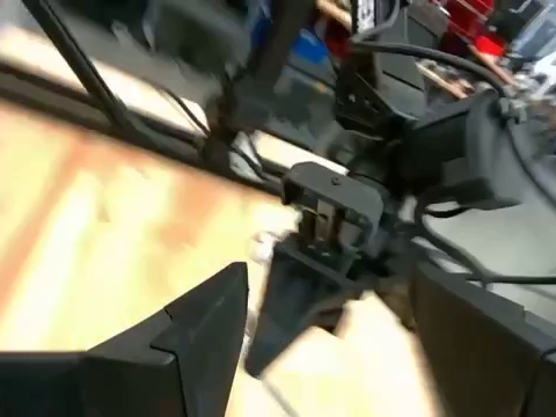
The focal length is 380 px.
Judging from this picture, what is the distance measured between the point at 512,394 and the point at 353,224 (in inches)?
5.70

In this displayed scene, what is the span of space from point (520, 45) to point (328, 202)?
193.00 inches

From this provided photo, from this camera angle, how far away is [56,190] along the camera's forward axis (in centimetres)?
45.9

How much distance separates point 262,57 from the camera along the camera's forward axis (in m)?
0.494

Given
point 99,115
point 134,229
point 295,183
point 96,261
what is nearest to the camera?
point 295,183

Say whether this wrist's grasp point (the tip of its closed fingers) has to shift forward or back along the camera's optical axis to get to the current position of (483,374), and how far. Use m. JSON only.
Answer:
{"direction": "back", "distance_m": 0.042}

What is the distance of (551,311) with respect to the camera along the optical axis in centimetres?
265.3

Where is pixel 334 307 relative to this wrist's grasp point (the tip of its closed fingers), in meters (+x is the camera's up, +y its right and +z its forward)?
(-0.047, 0.023, 0.137)

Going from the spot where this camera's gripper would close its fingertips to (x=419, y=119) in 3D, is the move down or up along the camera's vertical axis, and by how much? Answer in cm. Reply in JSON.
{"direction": "up", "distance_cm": 8.3}

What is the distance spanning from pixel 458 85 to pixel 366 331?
2935 mm

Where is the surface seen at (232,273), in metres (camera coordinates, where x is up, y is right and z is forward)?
(-0.016, -0.011, 0.094)

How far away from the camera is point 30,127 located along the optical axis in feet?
1.661

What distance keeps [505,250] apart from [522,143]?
334.9 cm

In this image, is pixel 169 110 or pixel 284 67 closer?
pixel 284 67

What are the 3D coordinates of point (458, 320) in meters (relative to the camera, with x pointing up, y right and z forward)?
(-0.023, 0.037, 0.075)

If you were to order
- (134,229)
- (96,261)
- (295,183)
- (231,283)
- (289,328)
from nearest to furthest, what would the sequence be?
(231,283) → (295,183) → (289,328) → (96,261) → (134,229)

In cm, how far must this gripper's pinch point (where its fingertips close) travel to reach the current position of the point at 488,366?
5.0

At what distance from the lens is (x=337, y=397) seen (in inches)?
17.52

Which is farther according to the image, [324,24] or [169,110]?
[324,24]

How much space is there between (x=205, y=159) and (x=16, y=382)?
585mm

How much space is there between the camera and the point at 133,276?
43.1 centimetres

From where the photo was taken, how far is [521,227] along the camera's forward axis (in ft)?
11.700

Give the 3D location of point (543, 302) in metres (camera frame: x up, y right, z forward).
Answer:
(-0.704, 1.982, 2.684)

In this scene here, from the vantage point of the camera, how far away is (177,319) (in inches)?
2.69

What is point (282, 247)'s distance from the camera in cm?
23.9

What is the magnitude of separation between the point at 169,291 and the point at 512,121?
0.377 m

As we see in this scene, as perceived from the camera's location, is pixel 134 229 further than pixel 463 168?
Yes
